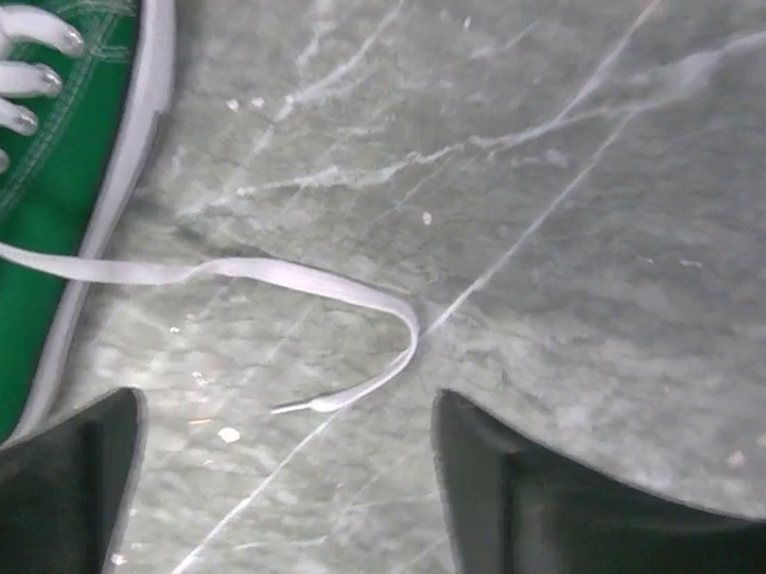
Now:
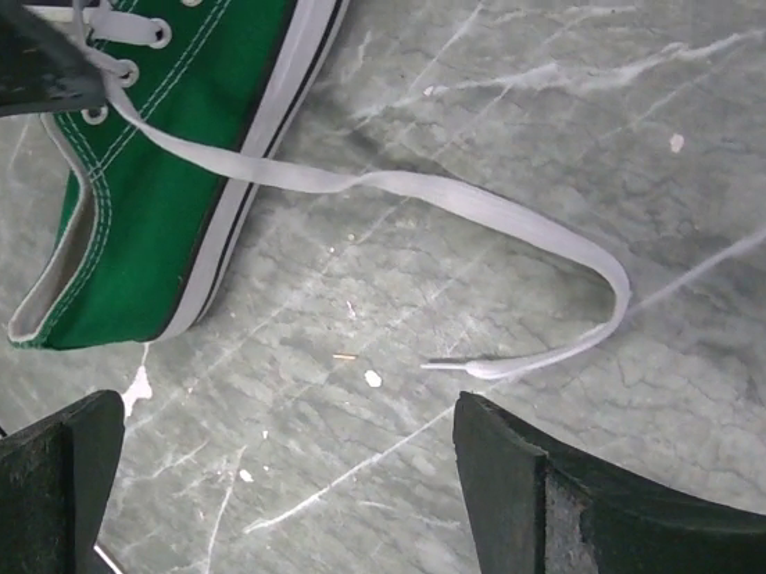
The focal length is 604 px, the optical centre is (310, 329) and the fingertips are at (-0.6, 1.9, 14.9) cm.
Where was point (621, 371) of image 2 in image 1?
[422, 383]
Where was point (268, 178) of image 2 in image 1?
[118, 277]
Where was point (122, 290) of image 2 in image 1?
out of view
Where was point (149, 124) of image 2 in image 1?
out of view
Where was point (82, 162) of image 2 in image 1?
out of view
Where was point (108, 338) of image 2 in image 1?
out of view
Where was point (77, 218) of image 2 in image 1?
out of view
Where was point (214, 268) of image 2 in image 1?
[55, 365]
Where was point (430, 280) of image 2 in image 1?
[267, 342]
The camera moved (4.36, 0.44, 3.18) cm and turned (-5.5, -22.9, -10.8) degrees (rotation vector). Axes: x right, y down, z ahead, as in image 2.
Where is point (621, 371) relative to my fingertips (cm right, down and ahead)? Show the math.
Match in image 1: (422, 383)
Lens distortion: small
Without the rotation = (422, 383) rotated by (5.5, 22.9, 10.8) degrees = (696, 378)
Shift in x = 696 - 621 = 75 px
Pixels from centre = 696 - 310 = 386 px
Depth = (focal length * move right - pixels from centre * move ahead) / shift = (604 * 4.36 - 386 * 3.18) / 75 = (2633.44 - 1227.48) / 75 = 1405.96 / 75 = 18.7 cm
Right of the camera = (x - centre x) * depth / focal length = (621 - 310) * 18.7 / 604 = 9.6 cm
Down from the camera = (y - centre y) * depth / focal length = (371 - 329) * 18.7 / 604 = 1.3 cm
Offset = (right, down, depth) - fingertips = (9.6, 1.3, 18.7) - (-0.6, 1.9, 14.9) = (10.2, -0.6, 3.8) cm
Is that point where the fingertips would close? no
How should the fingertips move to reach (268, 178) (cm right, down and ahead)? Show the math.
Match in image 1: (118, 277)
Lens distortion: small
Without the rotation = (118, 277) rotated by (5.5, 22.9, 10.8) degrees = (382, 209)
Shift in x = 382 - 268 = 114 px
Pixels from centre = 382 - 310 = 72 px
Depth = (focal length * move right - pixels from centre * move ahead) / shift = (604 * 4.36 - 72 * 3.18) / 114 = (2633.44 - 228.96) / 114 = 2404.48 / 114 = 21.1 cm
Right of the camera = (x - centre x) * depth / focal length = (268 - 310) * 21.1 / 604 = -1.5 cm
Down from the camera = (y - centre y) * depth / focal length = (178 - 329) * 21.1 / 604 = -5.3 cm
Offset = (right, down, depth) - fingertips = (-1.5, -5.3, 21.1) - (-0.6, 1.9, 14.9) = (-0.9, -7.2, 6.2) cm
Is that point where the fingertips would close? no
